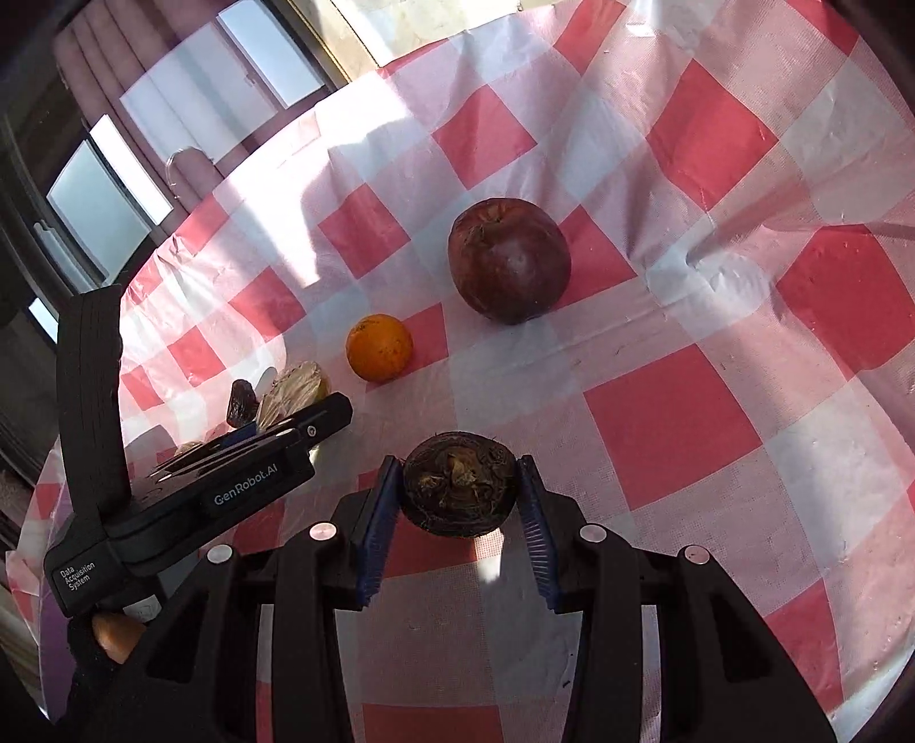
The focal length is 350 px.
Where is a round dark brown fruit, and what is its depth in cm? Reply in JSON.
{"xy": [460, 483], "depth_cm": 10.3}
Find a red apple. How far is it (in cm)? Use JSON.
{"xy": [508, 267], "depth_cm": 14.8}
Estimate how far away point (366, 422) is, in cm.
18.9
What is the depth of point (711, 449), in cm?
9.9
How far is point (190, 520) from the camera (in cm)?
8.0
